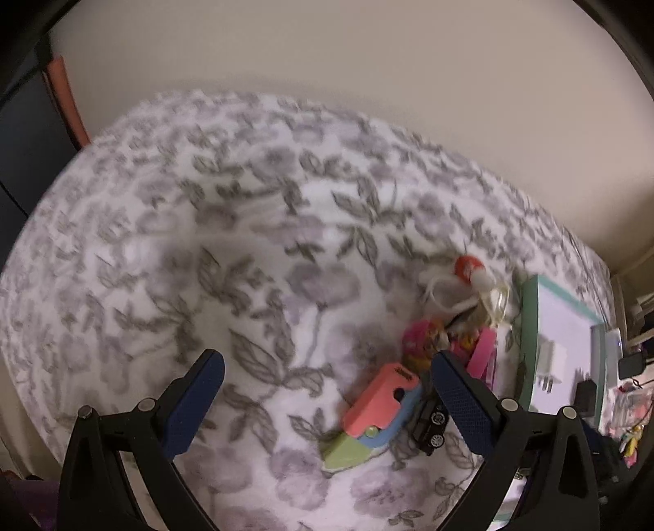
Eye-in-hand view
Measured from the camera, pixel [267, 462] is 162 mm away.
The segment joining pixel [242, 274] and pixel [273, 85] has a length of 403 mm.
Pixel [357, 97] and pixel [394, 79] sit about 77 mm from each other.
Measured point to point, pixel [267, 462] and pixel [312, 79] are 545 mm apart.
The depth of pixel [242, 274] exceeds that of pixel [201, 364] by 140 mm.
